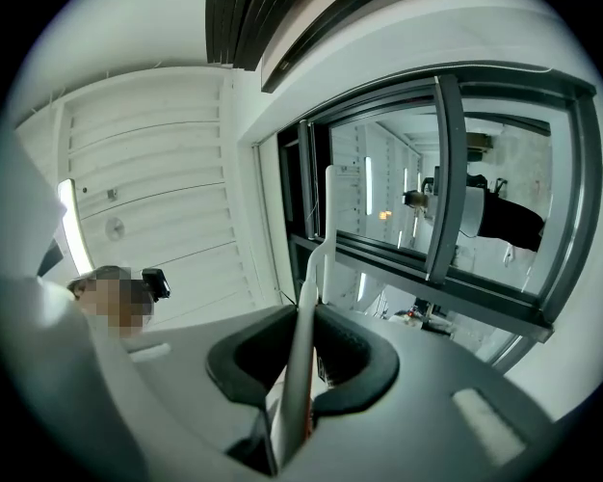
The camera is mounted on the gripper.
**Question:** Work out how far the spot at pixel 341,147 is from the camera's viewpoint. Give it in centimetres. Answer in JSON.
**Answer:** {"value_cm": 229.2}

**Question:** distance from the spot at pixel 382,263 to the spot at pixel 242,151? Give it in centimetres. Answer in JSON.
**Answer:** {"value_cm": 144.8}

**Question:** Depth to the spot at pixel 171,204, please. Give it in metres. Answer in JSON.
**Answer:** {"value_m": 1.183}

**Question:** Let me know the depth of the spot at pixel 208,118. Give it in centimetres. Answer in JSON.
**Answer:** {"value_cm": 111.3}

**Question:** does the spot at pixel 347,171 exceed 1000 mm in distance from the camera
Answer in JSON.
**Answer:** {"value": true}

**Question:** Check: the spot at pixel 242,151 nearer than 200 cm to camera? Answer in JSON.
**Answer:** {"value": true}

